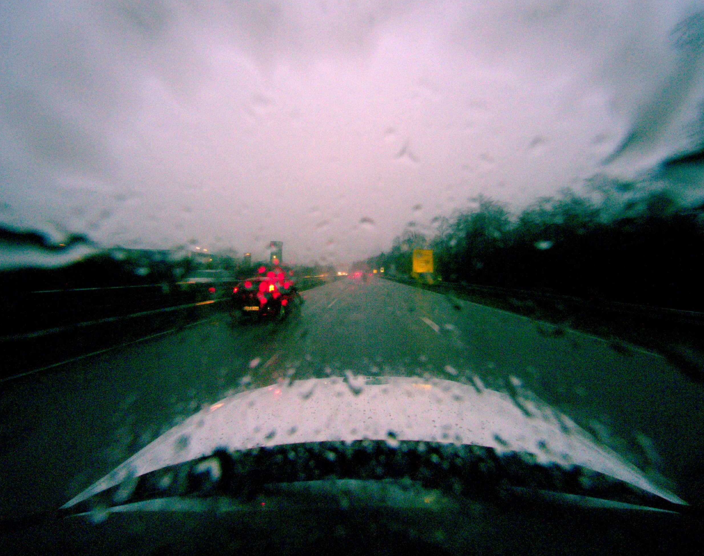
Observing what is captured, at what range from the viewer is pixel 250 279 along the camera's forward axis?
25.0ft

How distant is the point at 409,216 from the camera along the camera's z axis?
41362mm

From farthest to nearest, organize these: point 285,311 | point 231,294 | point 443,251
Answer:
point 443,251
point 285,311
point 231,294

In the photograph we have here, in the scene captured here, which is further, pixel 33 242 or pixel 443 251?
pixel 443 251

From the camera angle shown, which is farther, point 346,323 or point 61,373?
point 346,323

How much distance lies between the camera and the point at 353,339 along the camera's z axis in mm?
6537

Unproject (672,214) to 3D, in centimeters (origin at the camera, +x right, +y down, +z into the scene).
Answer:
(3099, -606, 2556)

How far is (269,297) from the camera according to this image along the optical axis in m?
7.43

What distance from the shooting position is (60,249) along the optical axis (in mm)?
21160

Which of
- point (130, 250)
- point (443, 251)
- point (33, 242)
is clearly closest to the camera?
point (33, 242)

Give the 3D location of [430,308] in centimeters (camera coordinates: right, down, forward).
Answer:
(1187, 454, 4165)

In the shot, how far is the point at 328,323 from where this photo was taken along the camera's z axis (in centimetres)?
861

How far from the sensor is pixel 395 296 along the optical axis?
4253cm

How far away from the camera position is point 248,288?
773 cm

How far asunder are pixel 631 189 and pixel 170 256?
76929 mm

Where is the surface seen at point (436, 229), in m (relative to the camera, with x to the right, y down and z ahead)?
(12.66, -7.19, 40.96)

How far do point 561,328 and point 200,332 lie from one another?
9604 mm

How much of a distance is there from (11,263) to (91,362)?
20.4 metres

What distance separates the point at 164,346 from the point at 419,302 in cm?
3877

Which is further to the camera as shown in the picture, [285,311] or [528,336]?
[285,311]

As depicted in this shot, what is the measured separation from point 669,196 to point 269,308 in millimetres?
38212

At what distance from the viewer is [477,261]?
113ft

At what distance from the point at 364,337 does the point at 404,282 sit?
3649 cm
